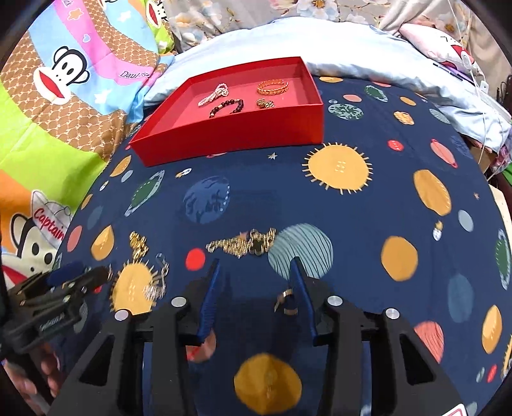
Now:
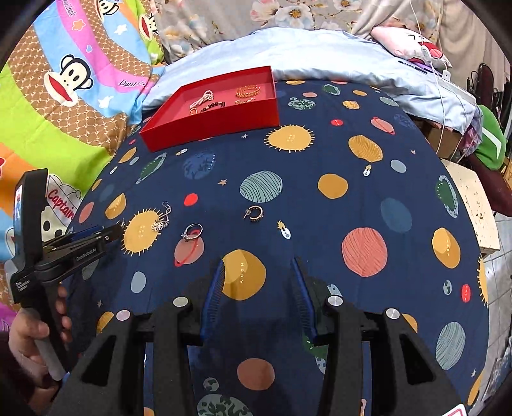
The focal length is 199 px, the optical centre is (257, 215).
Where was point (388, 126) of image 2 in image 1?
[449, 154]
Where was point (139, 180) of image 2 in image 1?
[129, 211]
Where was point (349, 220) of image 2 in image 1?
[416, 312]
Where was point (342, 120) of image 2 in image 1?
[401, 142]
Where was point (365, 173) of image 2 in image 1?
[436, 236]
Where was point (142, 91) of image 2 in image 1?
[146, 84]
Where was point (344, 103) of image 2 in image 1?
[396, 115]
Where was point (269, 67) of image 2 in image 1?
[299, 58]
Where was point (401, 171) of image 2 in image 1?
[468, 229]
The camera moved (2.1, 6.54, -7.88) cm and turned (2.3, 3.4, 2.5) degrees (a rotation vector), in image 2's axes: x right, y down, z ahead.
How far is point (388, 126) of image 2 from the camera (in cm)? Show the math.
Same point in image 1: (449, 154)
Lens distortion: too large to triangulate
Depth ≈ 25.6 cm
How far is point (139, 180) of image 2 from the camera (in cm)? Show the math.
Same point in image 1: (129, 211)
Lens distortion: too large to triangulate
Depth ≈ 28.1 cm
